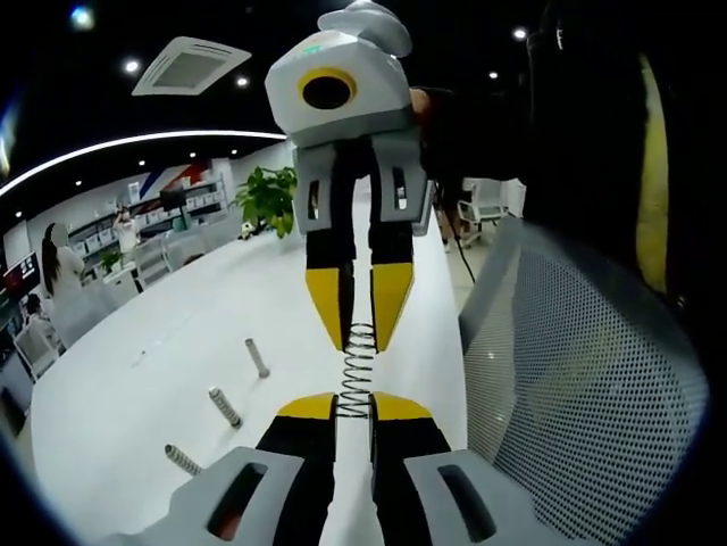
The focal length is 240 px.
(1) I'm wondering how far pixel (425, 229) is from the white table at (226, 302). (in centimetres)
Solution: It comes to 54.6 centimeters.
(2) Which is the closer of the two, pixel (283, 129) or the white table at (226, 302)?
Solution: Pixel (283, 129).
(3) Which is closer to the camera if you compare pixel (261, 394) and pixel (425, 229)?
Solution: Pixel (425, 229) is in front.
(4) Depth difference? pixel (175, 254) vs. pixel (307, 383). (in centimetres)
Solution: Pixel (175, 254) is farther by 177.0 centimeters.
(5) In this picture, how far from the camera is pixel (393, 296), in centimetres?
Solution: Depth: 11.9 centimeters.
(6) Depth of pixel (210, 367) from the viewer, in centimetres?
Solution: Close to 30.7 centimeters.
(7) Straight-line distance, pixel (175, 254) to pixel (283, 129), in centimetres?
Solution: 273.7 centimeters
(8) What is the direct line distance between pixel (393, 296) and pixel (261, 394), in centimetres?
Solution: ~23.6 centimeters
